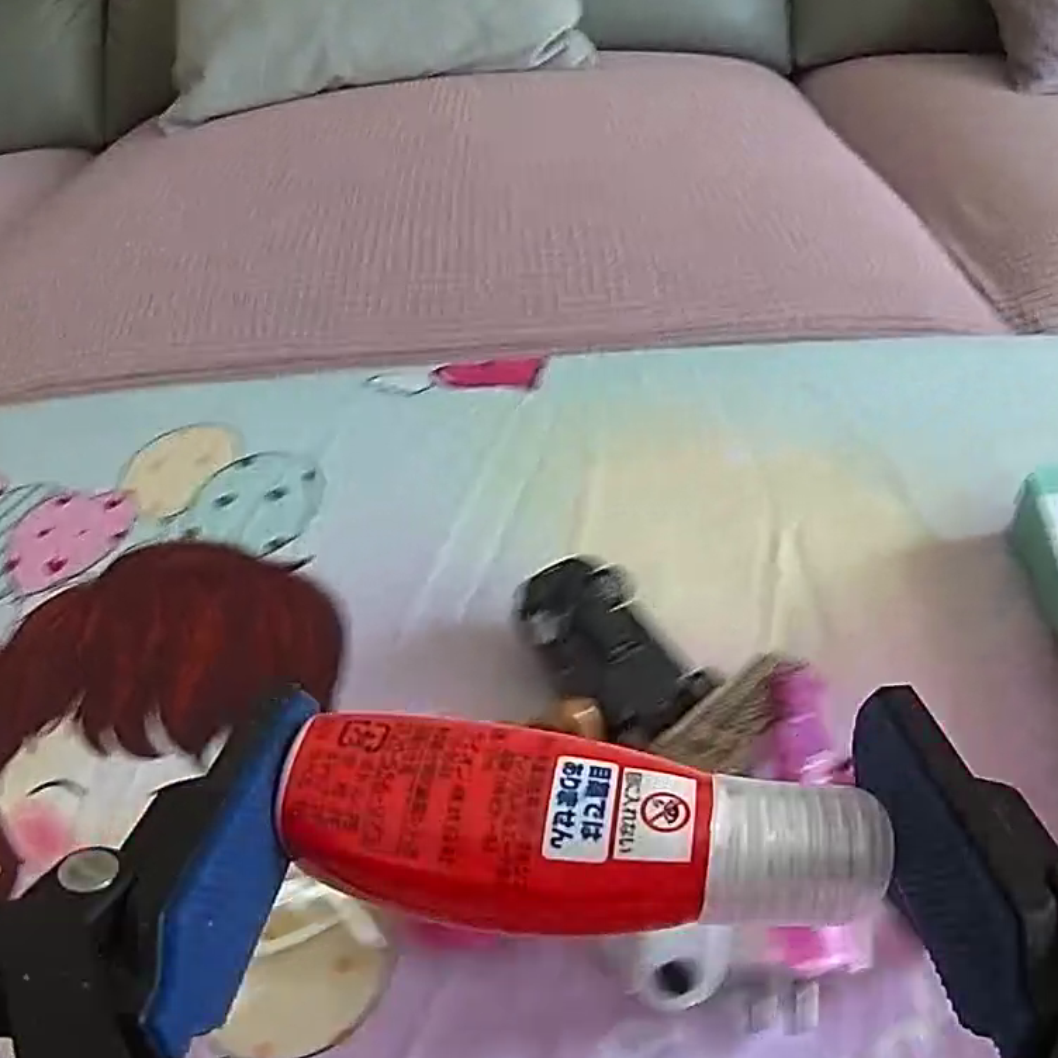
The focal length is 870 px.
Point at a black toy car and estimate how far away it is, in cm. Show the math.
Pixel: (597, 645)
Edge pixels: (557, 691), (642, 616)
Span in the image = sqrt((642 - 557)^2 + (691 - 616)^2) = 113 px
Actual span: about 3.4 cm
Distance from the camera = focal length * actual span / span in the image = 870 * 3.4 / 113 = 26.2 cm
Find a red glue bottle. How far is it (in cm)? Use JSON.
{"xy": [511, 829], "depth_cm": 9.2}
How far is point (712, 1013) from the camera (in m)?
0.194
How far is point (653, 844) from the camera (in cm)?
9.2
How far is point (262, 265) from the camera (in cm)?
49.5
